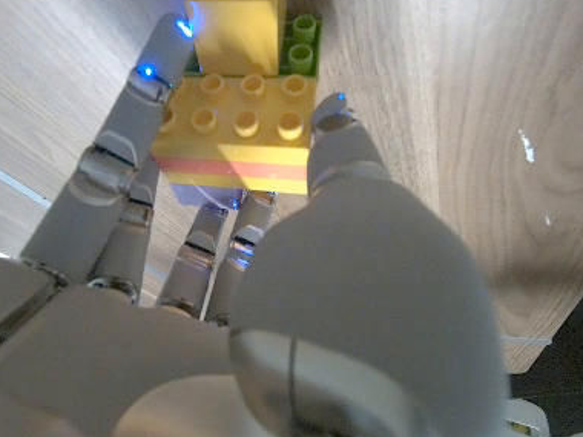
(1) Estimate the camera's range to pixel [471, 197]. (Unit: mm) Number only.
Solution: 247
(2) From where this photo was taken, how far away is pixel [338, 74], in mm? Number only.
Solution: 173
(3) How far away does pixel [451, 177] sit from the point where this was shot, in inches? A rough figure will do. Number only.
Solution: 9
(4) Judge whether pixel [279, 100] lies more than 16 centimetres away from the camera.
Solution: No.
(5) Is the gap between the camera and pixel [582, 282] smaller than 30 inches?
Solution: Yes.
